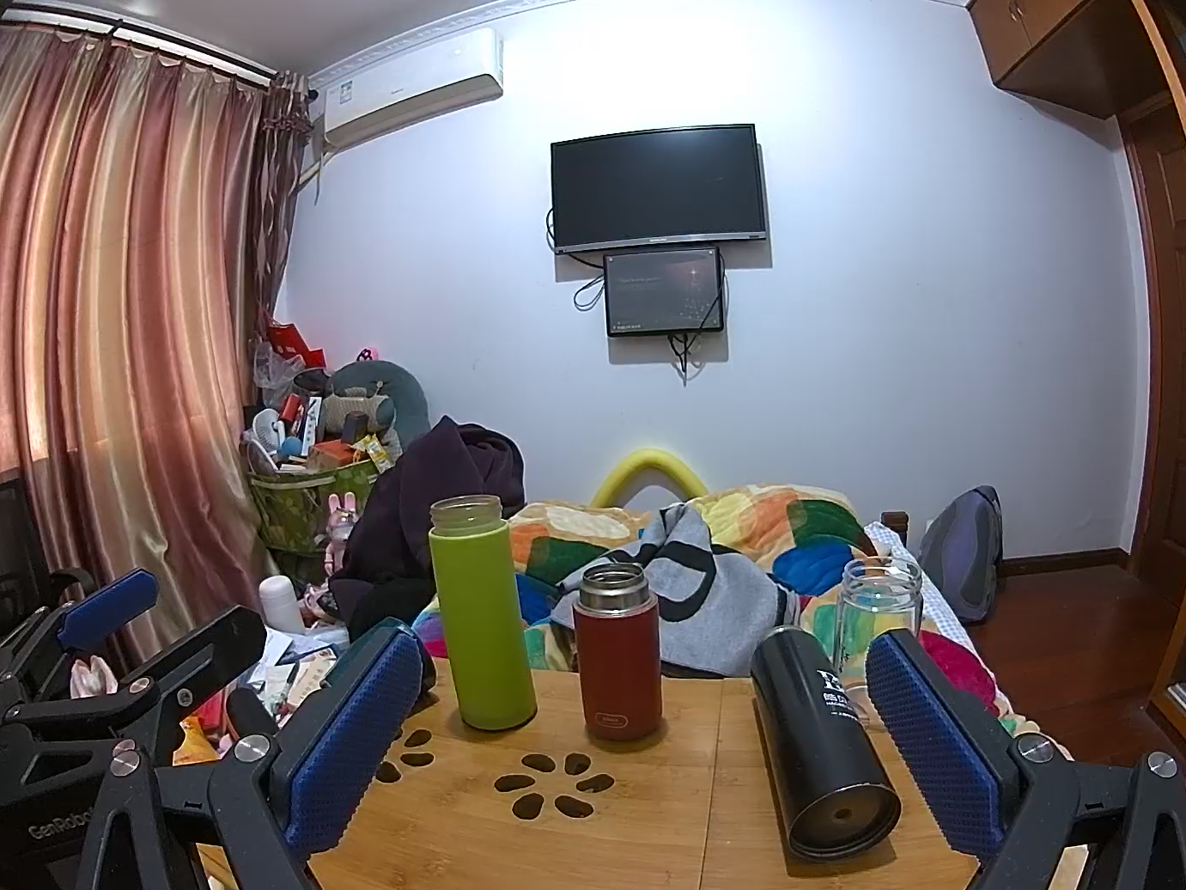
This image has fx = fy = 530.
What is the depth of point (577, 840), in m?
0.266
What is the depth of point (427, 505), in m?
1.083
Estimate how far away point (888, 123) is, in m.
1.482
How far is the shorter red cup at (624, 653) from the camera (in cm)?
37.7
